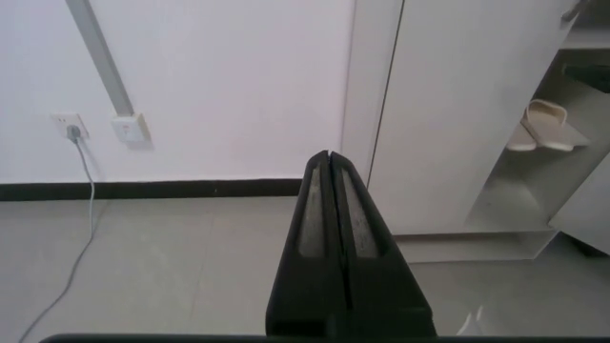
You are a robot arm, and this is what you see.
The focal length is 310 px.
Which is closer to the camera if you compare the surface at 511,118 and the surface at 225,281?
The surface at 511,118
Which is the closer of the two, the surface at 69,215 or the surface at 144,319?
The surface at 144,319
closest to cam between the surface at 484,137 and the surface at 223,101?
The surface at 484,137
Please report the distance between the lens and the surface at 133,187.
35.5 inches
